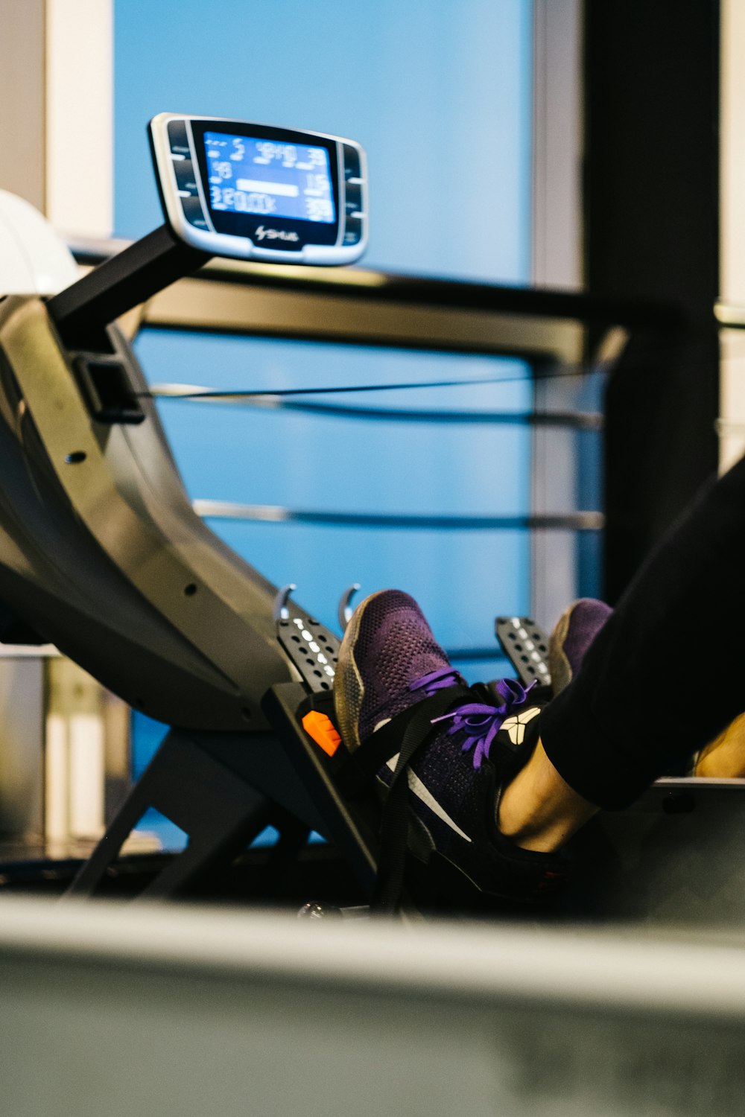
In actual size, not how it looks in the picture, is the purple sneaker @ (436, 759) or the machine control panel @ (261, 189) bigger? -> It'd be the purple sneaker.
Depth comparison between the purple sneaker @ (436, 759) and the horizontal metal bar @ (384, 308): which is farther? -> That's the horizontal metal bar.
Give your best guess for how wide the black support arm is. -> 0.05 metres
